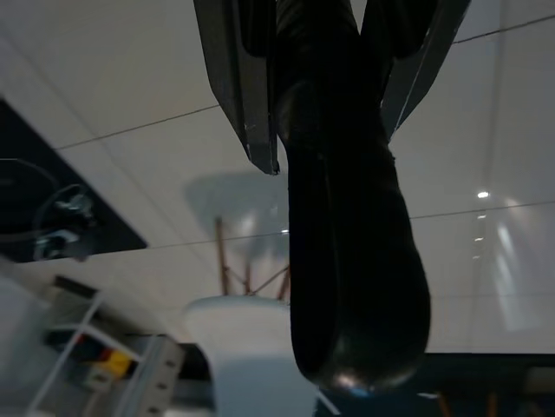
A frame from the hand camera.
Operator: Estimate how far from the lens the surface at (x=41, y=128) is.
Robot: 87.1 cm
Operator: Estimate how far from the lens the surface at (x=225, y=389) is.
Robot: 98.0 cm
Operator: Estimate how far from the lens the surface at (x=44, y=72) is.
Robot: 79.6 cm
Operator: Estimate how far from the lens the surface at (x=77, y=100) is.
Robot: 81.9 cm
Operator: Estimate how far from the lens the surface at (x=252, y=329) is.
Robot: 87.5 cm
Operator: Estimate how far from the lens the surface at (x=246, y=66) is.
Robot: 6.1 cm
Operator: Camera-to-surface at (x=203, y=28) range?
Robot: 6.0 cm
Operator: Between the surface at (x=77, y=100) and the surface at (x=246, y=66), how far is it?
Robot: 92.3 cm
